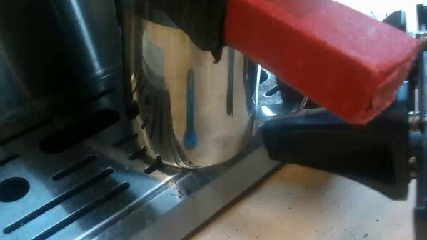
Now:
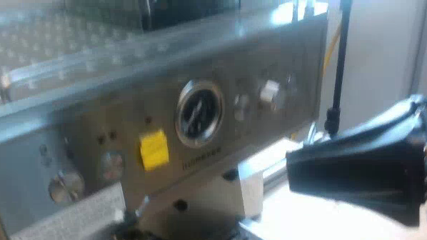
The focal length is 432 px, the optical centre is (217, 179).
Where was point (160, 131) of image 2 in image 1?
out of view
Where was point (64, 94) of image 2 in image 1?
out of view
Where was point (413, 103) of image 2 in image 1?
out of view
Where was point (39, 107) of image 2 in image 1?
out of view
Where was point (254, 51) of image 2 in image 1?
out of view
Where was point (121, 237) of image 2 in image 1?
out of view
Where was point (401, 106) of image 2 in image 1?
out of view
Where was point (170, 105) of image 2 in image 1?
out of view
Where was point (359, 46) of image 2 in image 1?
out of view
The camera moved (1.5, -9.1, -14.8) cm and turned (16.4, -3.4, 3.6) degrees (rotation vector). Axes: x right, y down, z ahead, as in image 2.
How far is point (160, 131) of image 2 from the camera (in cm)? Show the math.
Match in image 1: out of view, so can't triangulate
Depth by eye: about 27.8 cm
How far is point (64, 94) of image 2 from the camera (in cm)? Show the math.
Match in image 1: out of view, so can't triangulate
Depth by eye: about 22.5 cm
